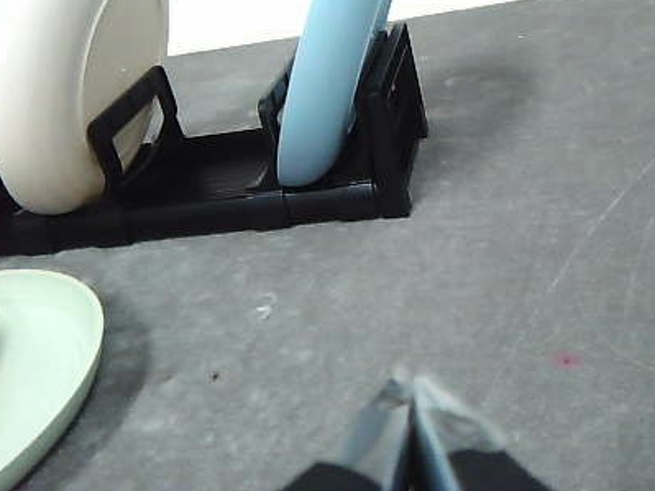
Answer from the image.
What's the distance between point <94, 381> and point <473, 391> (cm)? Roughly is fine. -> Estimated: 18 cm.
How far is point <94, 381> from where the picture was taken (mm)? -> 368 mm or so.
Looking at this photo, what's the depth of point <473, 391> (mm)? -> I'd say 294 mm.
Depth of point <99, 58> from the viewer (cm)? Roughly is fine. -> 43 cm, roughly.
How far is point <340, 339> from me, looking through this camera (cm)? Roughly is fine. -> Roughly 34 cm from the viewpoint.
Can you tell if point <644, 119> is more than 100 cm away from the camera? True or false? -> False.
